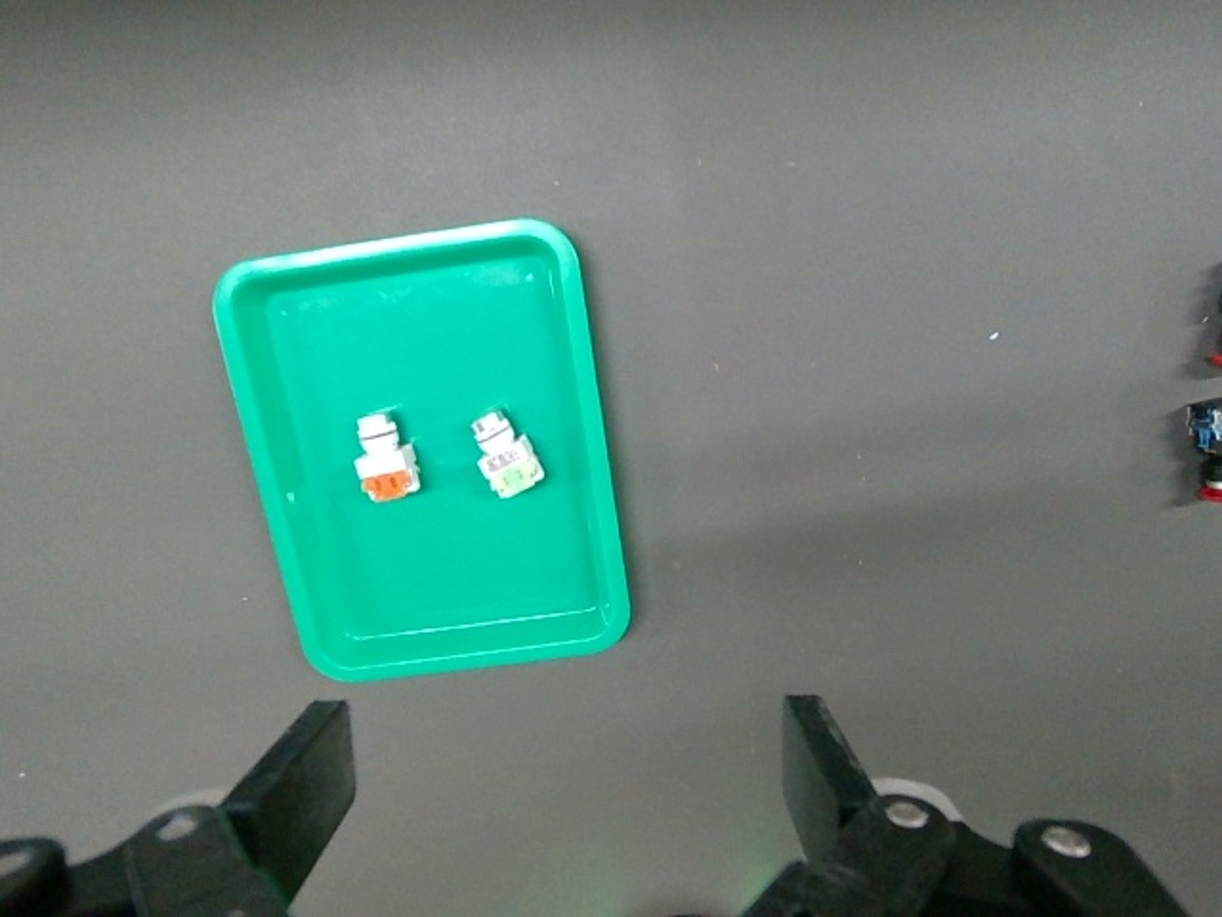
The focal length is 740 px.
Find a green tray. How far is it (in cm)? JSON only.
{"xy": [440, 329], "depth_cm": 55.3}
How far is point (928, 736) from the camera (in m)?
0.633
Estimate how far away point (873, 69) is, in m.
0.507
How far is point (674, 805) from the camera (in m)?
0.653
